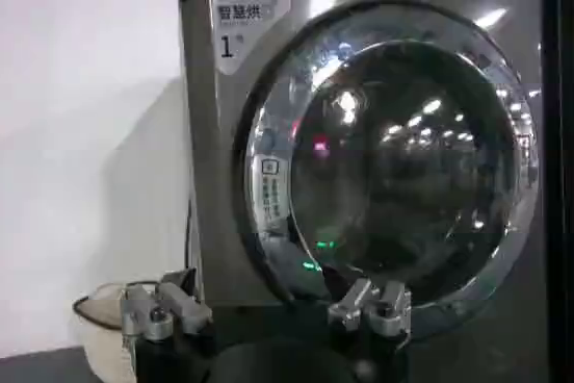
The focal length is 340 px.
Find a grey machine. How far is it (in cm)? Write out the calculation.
Pixel: (365, 105)
Opposite edges: (195, 194), (541, 187)
Size in the image = √((541 - 195)² + (194 - 187)²) = 346 px
Actual size ≈ 60.5 cm
Distance = focal length · actual size / size in the image = 340 · 60.5 / 346 = 59.5 cm
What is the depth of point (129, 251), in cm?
133.9
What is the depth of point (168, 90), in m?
1.346
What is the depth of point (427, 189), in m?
0.626
